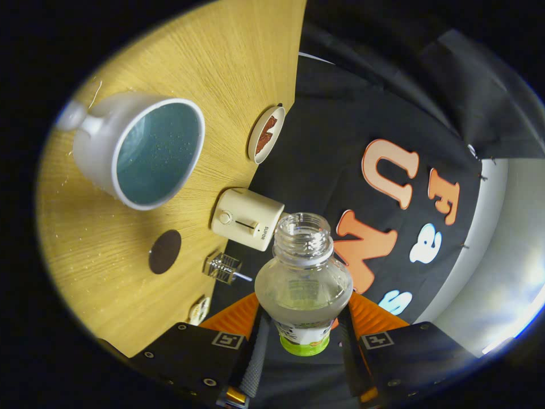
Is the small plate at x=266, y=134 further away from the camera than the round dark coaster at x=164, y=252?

yes

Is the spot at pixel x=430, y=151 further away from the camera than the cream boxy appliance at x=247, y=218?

yes

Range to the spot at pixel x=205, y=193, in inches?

The depth is 14.4 in.

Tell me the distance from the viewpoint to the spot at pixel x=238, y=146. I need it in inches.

Depth: 16.3 in.

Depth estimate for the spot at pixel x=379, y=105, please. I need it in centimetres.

It's 68.4 cm away.

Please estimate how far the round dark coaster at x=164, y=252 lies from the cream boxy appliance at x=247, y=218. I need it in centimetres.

roughly 19.4 cm

